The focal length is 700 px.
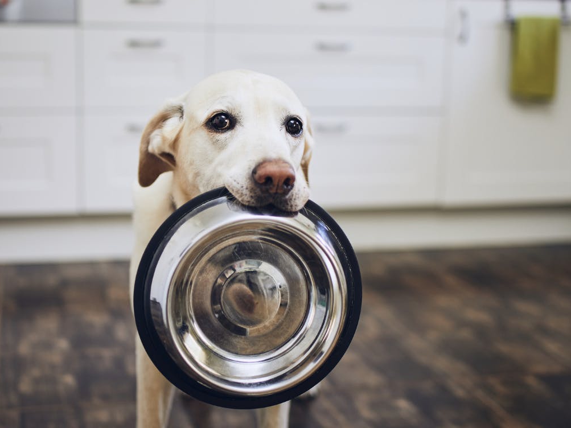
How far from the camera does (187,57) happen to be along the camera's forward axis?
100 inches

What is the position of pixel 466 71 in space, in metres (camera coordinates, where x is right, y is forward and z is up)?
(0.71, 2.77, 0.56)

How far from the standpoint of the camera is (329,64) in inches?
105

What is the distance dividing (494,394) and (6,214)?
5.85 feet

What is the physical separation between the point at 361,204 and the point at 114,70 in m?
1.06

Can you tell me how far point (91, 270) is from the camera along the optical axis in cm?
253

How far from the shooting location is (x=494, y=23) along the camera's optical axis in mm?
2739

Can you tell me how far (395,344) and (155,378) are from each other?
93cm

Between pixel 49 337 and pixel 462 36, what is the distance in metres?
1.88

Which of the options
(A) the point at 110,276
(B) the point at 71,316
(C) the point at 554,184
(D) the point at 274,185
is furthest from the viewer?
(C) the point at 554,184

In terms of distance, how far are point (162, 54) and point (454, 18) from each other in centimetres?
113

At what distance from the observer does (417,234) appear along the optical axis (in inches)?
115

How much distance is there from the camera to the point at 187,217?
3.14 feet

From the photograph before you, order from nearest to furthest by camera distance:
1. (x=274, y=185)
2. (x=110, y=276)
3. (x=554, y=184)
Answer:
1. (x=274, y=185)
2. (x=110, y=276)
3. (x=554, y=184)

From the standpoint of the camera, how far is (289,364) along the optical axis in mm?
1005

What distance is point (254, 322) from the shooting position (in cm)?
102

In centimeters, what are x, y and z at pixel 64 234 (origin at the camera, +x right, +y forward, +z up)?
(-83, 263, -8)

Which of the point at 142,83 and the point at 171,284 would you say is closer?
the point at 171,284

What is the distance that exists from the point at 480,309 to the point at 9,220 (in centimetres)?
169

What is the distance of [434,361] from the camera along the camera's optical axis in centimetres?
177

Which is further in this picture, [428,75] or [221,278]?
[428,75]

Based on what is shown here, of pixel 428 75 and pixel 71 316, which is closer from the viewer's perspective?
pixel 71 316

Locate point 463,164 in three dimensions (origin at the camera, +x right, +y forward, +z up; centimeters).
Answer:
(72, 284, 20)
